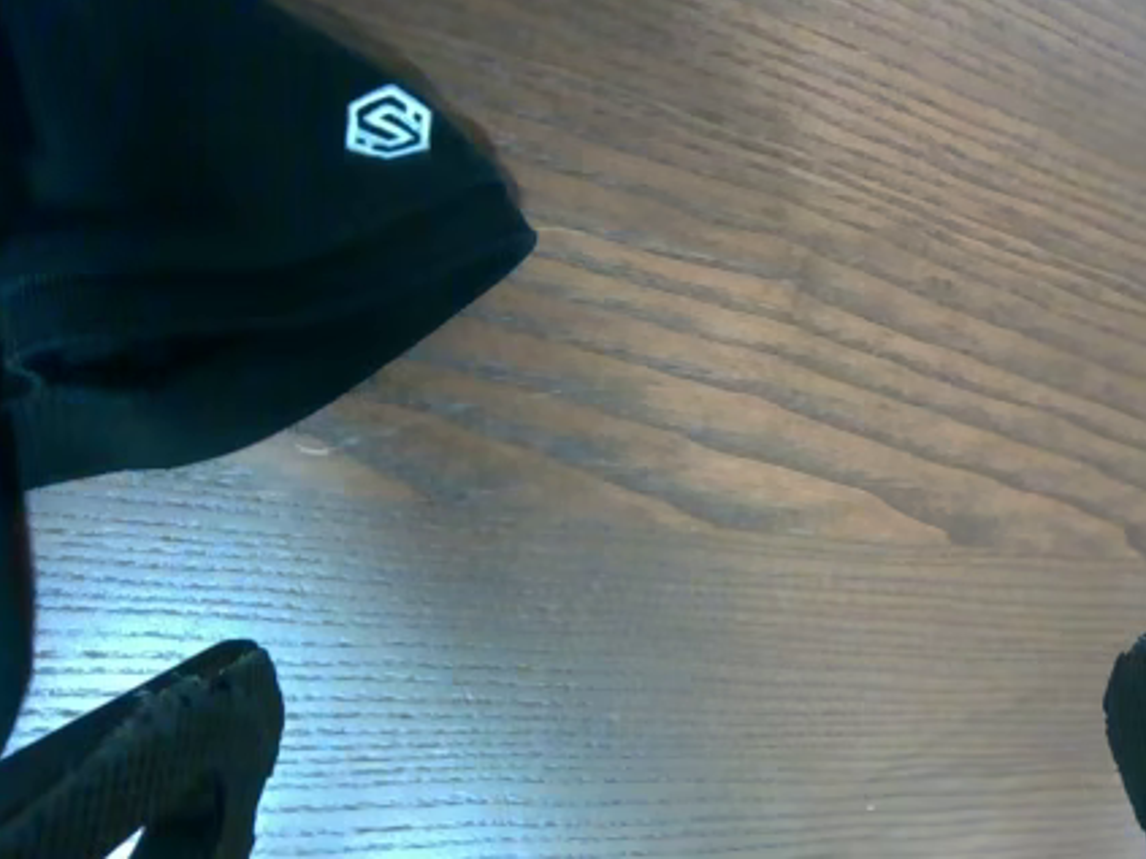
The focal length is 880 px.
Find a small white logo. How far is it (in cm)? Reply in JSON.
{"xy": [386, 115], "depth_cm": 18.9}
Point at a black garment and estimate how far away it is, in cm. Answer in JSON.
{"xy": [98, 329], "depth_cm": 16.3}
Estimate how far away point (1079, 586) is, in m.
0.300
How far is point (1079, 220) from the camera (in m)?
0.292
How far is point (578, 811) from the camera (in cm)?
22.8
